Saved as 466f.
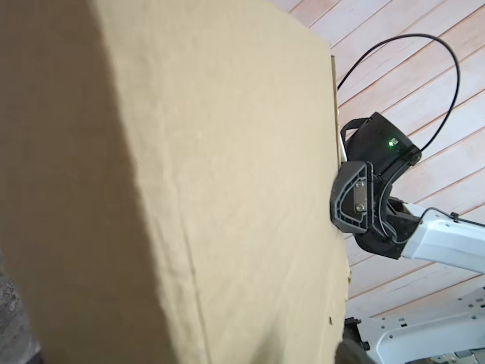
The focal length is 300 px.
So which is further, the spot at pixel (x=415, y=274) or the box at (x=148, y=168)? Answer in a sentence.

Of the spot at pixel (x=415, y=274) and the box at (x=148, y=168), the one with the larger depth is the spot at pixel (x=415, y=274).

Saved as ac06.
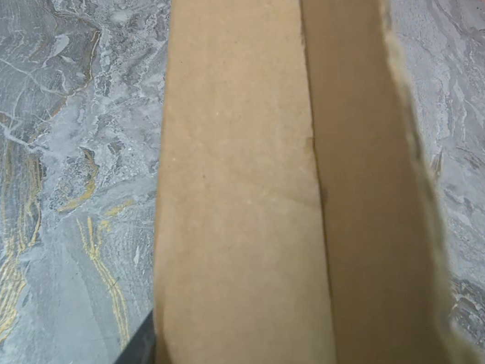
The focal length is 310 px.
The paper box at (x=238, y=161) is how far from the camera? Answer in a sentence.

In this image, the depth of the paper box at (x=238, y=161) is roughly 78 millimeters.

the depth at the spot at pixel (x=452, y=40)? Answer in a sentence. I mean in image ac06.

The depth of the spot at pixel (x=452, y=40) is 415 millimeters.

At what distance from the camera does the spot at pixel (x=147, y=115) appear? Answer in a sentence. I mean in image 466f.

The distance between the lens and the spot at pixel (x=147, y=115) is 45 millimeters.

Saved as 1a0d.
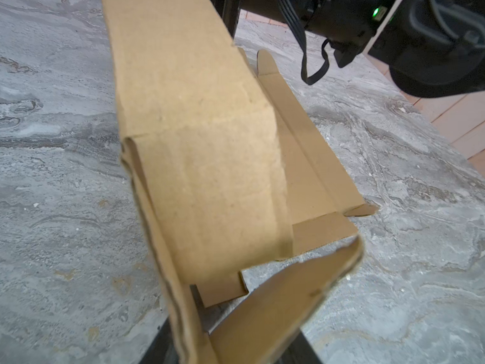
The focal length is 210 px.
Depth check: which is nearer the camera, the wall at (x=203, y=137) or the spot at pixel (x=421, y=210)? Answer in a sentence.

The wall at (x=203, y=137) and the spot at pixel (x=421, y=210) differ in depth, and the closer of them is the wall at (x=203, y=137).

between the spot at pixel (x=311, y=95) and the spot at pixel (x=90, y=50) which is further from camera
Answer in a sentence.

Comparing the spot at pixel (x=90, y=50) and the spot at pixel (x=311, y=95), the more distant object is the spot at pixel (x=311, y=95).

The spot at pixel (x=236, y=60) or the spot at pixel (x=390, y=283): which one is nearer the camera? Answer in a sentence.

Of the spot at pixel (x=236, y=60) and the spot at pixel (x=390, y=283), the one in front from the camera's view is the spot at pixel (x=236, y=60).

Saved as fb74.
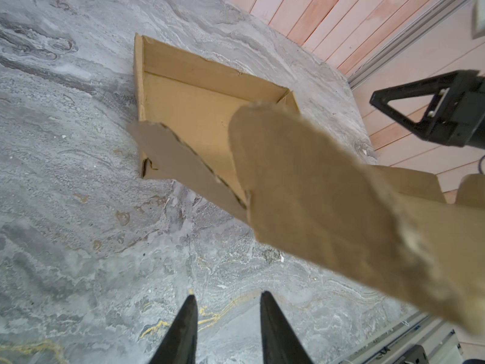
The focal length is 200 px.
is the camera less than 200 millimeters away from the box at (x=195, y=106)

no

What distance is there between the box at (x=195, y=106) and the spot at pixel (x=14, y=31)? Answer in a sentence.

From the box at (x=195, y=106) to the spot at pixel (x=14, y=31) it is 214 millimeters.

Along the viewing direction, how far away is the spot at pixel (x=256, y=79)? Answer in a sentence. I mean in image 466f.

Seen from the camera, the spot at pixel (x=256, y=79) lies at a depth of 96 millimeters.

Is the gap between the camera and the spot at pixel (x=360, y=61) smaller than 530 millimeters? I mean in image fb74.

no

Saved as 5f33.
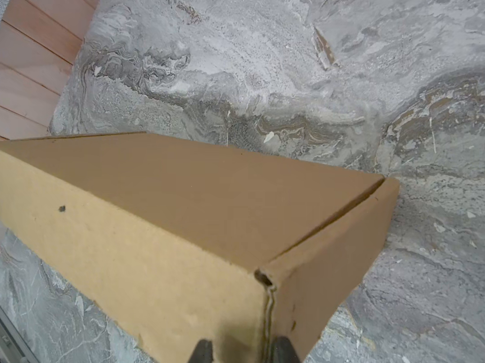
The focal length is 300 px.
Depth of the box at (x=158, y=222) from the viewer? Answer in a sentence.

The image puts the box at (x=158, y=222) at a depth of 110 millimeters.

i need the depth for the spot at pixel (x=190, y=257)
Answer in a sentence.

The range from the camera to the spot at pixel (x=190, y=257) is 96 millimeters.

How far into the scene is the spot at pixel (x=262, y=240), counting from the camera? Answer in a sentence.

The depth of the spot at pixel (x=262, y=240) is 100 millimeters.

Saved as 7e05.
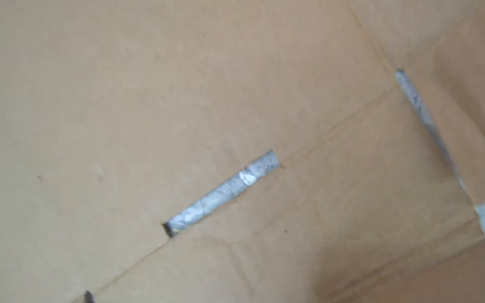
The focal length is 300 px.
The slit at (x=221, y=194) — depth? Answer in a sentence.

The distance from the camera to the slit at (x=221, y=194) is 123 millimeters.

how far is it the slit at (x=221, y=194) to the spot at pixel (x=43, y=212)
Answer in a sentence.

Taking depth into account, the slit at (x=221, y=194) and the spot at pixel (x=43, y=212) are 91 millimeters apart.

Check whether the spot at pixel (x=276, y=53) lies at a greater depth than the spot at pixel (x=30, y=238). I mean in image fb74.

yes

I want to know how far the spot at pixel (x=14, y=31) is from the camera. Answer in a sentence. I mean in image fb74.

The z-distance from the camera to the spot at pixel (x=14, y=31) is 213 millimeters.

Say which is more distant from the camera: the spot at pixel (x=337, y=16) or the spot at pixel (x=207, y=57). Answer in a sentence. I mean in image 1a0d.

Of the spot at pixel (x=337, y=16) and the spot at pixel (x=207, y=57), the one sitting further away is the spot at pixel (x=337, y=16).

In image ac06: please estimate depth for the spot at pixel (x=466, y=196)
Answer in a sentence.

Relative to the camera, the spot at pixel (x=466, y=196) sits at a depth of 317 millimeters.

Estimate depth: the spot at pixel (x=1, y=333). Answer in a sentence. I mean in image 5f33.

The image puts the spot at pixel (x=1, y=333) at a depth of 489 millimeters.

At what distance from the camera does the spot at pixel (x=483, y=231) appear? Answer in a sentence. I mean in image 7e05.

The distance from the camera to the spot at pixel (x=483, y=231) is 88 millimeters.

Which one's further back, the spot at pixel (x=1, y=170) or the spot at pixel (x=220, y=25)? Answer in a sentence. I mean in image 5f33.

Given the spot at pixel (x=1, y=170) and the spot at pixel (x=220, y=25), the farther one from the lens is the spot at pixel (x=220, y=25).

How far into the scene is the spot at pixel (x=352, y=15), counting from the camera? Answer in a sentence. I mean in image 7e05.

From where the picture was taken, the spot at pixel (x=352, y=15) is about 102 millimeters away.

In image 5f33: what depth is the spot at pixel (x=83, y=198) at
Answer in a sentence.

The depth at the spot at pixel (x=83, y=198) is 139 millimeters.

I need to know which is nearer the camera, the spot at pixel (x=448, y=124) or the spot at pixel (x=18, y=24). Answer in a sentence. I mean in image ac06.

Looking at the spot at pixel (x=448, y=124) and the spot at pixel (x=18, y=24), what sits nearer the lens is the spot at pixel (x=18, y=24).

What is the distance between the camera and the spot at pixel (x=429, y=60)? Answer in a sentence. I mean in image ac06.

From the lens, the spot at pixel (x=429, y=60) is about 388 millimeters away.

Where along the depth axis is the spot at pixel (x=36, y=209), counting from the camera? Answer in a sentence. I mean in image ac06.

The range from the camera to the spot at pixel (x=36, y=209) is 237 millimeters.

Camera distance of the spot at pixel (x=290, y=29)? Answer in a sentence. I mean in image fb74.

Relative to the camera, the spot at pixel (x=290, y=29) sits at a depth of 603 millimeters.

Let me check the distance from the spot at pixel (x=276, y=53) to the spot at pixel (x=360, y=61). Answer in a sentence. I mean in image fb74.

The distance of the spot at pixel (x=276, y=53) from the spot at pixel (x=360, y=61) is about 399 millimeters.

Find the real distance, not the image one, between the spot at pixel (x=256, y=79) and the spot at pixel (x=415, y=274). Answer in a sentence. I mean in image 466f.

The real-world distance between the spot at pixel (x=256, y=79) and the spot at pixel (x=415, y=274) is approximately 896 millimeters.

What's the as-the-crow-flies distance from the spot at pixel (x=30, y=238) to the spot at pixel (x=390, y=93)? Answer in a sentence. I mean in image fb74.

The spot at pixel (x=390, y=93) lies at a distance from the spot at pixel (x=30, y=238) of about 411 millimeters.

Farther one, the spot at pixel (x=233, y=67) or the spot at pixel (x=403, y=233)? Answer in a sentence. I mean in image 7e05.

Of the spot at pixel (x=233, y=67) and the spot at pixel (x=403, y=233), the one sitting further away is the spot at pixel (x=233, y=67).

